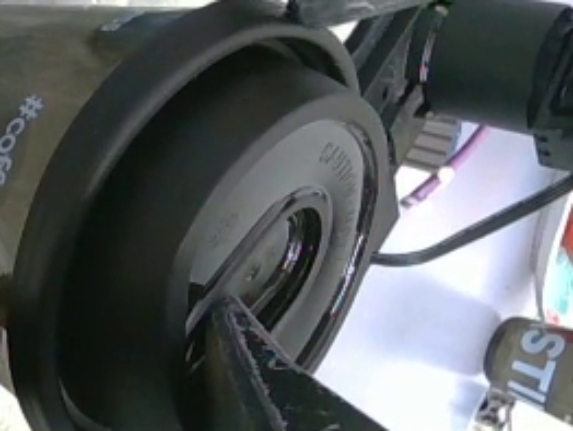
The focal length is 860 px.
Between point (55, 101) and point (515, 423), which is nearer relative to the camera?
point (55, 101)

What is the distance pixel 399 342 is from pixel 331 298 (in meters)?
0.398

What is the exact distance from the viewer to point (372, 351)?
0.527 metres

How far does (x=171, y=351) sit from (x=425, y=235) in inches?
16.85

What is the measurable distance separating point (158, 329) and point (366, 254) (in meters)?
0.067

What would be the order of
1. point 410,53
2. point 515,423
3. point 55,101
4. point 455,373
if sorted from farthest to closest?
point 515,423
point 455,373
point 410,53
point 55,101

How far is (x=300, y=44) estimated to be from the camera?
0.494ft

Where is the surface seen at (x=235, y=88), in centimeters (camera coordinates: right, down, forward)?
(-0.8, -2.0, 13.5)

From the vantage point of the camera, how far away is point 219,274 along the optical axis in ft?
0.446

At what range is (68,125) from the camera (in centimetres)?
12.9

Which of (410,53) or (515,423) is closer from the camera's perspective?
(410,53)

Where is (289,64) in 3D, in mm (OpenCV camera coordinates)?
(0, -25, 143)

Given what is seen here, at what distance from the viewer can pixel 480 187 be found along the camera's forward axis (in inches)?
23.92

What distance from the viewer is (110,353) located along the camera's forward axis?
12.6cm

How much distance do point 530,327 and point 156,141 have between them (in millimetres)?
680

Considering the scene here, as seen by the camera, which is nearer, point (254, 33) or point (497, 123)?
point (254, 33)

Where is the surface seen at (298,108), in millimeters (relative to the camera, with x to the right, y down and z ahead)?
(2, -17, 135)

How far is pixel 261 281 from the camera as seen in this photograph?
153mm

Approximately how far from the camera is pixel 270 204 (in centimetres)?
14.2

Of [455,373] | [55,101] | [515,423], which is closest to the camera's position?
[55,101]

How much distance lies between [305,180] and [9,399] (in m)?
0.158

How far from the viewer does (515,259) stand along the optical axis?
764 millimetres
